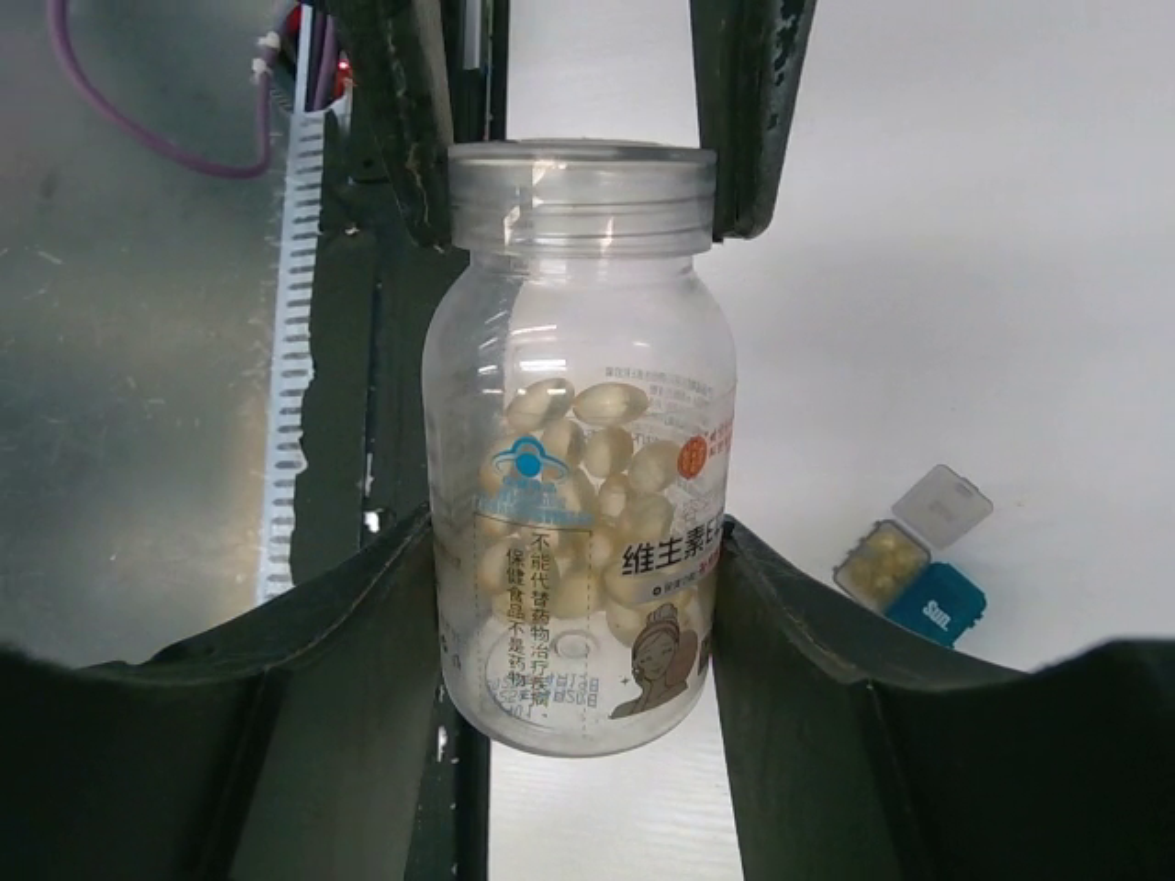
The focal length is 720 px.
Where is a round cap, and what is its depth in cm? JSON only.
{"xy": [524, 197], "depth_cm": 8.9}
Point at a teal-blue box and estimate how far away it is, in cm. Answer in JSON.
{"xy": [940, 604], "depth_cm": 31.0}
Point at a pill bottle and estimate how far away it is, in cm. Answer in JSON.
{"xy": [581, 347], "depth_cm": 9.5}
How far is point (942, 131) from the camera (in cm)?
36.1
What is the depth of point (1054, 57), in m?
0.35
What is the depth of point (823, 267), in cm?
36.6
